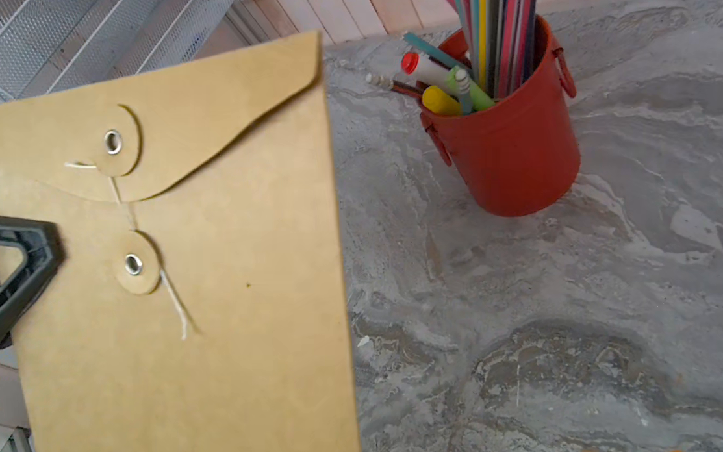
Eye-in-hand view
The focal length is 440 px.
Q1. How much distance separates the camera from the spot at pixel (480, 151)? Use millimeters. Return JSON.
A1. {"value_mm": 317}

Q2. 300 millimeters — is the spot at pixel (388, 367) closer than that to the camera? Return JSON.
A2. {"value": false}

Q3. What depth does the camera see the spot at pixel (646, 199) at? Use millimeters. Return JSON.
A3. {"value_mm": 320}

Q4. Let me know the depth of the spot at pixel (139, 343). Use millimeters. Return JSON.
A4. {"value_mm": 162}

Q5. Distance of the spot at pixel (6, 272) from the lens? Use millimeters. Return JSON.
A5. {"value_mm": 175}

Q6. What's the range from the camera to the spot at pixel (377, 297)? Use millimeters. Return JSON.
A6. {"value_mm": 410}

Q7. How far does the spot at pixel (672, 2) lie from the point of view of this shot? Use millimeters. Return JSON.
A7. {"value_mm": 392}

